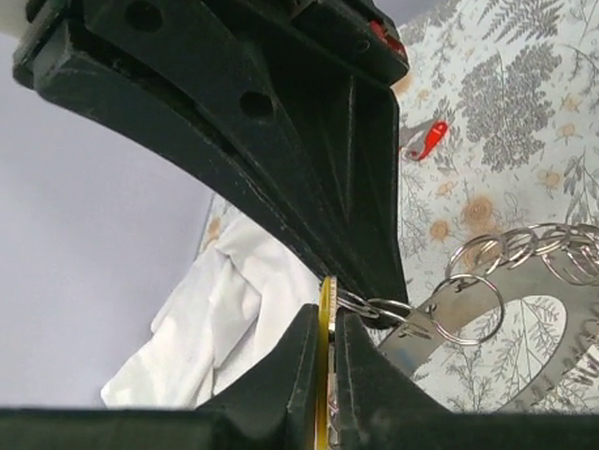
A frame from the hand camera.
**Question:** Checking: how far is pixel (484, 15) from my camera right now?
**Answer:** Approximately 56.3 centimeters.

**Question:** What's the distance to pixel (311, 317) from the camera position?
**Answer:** Depth: 13.2 centimeters.

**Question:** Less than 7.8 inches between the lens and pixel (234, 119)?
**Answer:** Yep.

